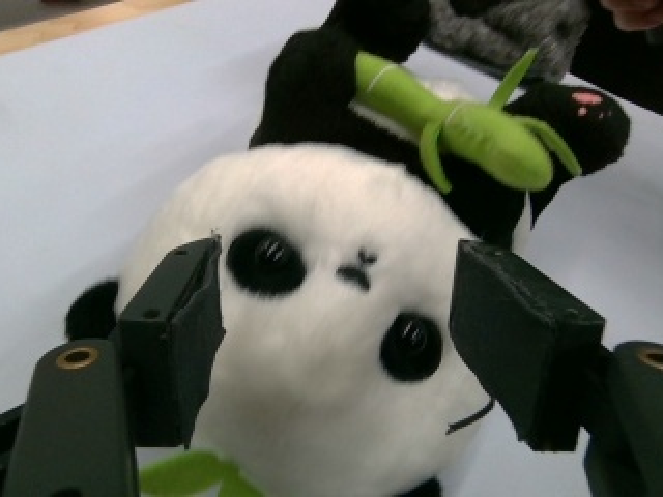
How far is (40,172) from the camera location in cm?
25.2

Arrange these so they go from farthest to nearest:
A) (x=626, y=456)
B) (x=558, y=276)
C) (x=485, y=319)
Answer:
(x=558, y=276) > (x=485, y=319) > (x=626, y=456)

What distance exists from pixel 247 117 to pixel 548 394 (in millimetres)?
300

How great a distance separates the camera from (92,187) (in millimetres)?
254

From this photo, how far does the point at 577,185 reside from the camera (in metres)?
0.369

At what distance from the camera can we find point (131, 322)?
0.214 ft

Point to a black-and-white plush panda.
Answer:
(326, 342)

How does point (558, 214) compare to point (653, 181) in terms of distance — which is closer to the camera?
point (558, 214)

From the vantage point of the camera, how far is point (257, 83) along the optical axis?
1.188ft

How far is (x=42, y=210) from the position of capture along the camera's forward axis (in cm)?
23.6

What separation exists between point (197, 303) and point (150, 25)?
394mm

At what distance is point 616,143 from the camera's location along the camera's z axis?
0.672ft

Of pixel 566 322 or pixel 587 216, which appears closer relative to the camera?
pixel 566 322

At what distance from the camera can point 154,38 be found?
0.372m

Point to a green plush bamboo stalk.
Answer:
(460, 119)

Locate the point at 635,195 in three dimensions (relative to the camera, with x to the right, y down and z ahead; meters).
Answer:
(0.244, -0.043, 0.379)

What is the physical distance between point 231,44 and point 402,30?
0.757 ft

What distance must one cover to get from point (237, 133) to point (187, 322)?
0.873 feet

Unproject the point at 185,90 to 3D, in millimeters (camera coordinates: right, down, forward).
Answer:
(-112, -121, 335)
